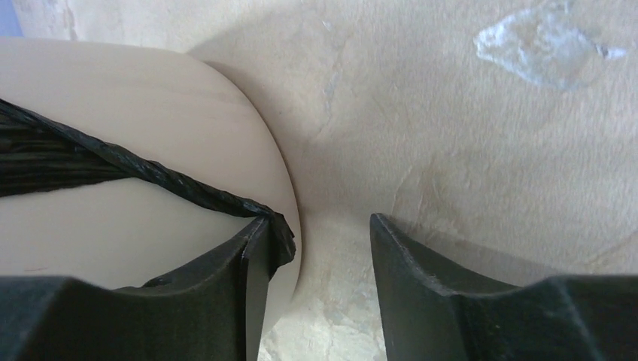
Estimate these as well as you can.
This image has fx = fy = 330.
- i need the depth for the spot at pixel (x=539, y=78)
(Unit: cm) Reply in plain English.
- The camera is separated from the spot at pixel (x=539, y=78) by 9.7 centimeters.
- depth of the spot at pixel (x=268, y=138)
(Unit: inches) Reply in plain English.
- The distance between the lens and the spot at pixel (x=268, y=138) is 7.1 inches.
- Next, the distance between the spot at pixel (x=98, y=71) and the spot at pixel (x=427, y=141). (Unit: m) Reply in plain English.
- The vector from the spot at pixel (x=98, y=71) to the spot at pixel (x=427, y=141) has a length of 0.143 meters.
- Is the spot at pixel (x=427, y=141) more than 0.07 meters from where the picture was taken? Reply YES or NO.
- YES
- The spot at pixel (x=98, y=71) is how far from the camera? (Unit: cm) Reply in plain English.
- Relative to the camera, the spot at pixel (x=98, y=71) sits at a depth of 14.1 centimeters.
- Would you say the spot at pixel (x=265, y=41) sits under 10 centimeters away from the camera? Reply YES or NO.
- NO
